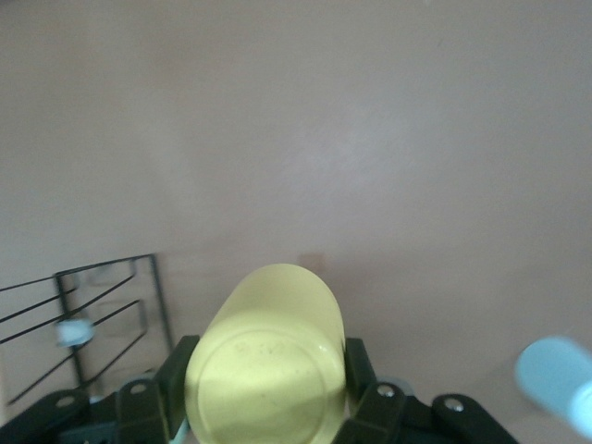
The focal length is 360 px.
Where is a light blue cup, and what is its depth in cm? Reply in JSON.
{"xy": [553, 367], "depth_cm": 36.7}
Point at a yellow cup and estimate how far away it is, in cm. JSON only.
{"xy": [265, 374], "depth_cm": 12.2}
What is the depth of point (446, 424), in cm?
9.7
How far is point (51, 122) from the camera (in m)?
0.447
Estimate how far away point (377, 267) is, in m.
0.418
